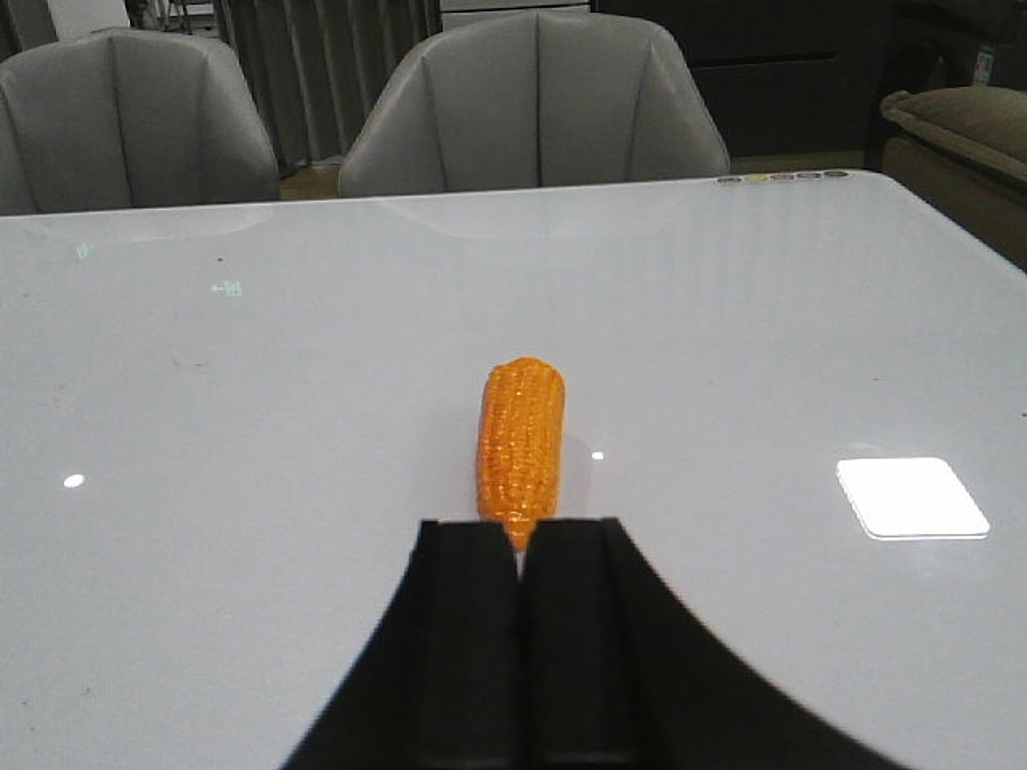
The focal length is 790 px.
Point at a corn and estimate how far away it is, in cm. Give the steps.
Position in the image: (522, 405)
Endpoints: (479, 452), (559, 456)
Apparent span = sqrt((559 - 479)^2 + (456 - 452)^2) = 80 px
Actual span: about 3.9 cm
Depth = focal length * actual span / apparent span = 790 * 3.9 / 80 = 38.5 cm
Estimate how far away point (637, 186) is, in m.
0.887
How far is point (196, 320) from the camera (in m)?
0.631
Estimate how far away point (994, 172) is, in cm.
130.8
